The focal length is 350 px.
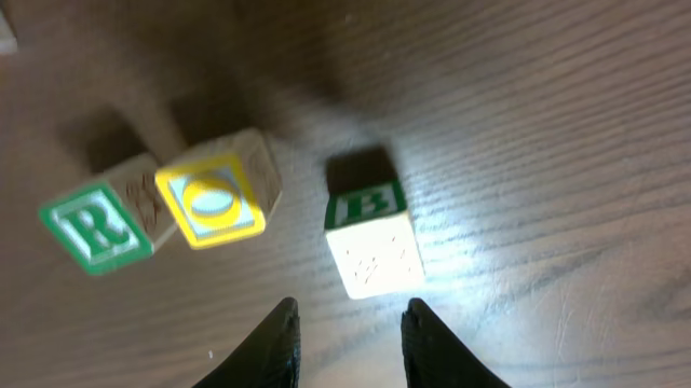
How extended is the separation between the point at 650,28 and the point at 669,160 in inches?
2.09

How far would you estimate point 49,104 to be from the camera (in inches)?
5.22

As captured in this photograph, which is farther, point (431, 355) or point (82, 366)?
point (82, 366)

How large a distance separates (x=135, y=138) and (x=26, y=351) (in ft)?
0.48

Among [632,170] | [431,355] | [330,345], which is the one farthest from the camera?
[330,345]

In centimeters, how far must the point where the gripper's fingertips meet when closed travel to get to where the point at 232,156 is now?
5.9

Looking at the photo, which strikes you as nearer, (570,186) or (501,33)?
(501,33)

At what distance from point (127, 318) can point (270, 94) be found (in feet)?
0.45

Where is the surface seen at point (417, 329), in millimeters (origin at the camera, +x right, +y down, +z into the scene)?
(15, 29, 76)

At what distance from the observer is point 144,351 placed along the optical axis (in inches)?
7.32

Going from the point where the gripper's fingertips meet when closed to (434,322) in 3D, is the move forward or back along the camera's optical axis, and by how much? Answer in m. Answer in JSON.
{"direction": "back", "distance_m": 0.019}

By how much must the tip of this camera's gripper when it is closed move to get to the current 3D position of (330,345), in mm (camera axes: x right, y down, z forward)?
(-8, 45, 86)

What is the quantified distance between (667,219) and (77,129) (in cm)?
24.7

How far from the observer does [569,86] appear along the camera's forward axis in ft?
0.42

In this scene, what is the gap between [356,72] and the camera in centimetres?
12.7

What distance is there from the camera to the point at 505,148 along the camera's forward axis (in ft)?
0.45

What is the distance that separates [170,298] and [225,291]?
2.8cm

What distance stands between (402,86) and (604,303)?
14.4 cm

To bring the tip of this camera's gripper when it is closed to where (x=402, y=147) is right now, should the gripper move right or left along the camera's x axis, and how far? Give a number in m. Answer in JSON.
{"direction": "right", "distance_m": 0.022}

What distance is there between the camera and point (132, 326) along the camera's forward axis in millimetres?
178

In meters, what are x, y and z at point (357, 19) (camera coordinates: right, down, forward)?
(0.003, -0.060, 0.120)

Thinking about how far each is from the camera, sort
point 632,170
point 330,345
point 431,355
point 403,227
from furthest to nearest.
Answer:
point 330,345 > point 632,170 > point 403,227 > point 431,355

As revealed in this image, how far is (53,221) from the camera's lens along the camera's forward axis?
11.9cm

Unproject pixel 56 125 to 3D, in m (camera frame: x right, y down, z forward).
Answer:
(-0.114, -0.027, 0.136)

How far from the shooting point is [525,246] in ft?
0.51

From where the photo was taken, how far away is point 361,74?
12.7cm

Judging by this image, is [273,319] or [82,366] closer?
[273,319]
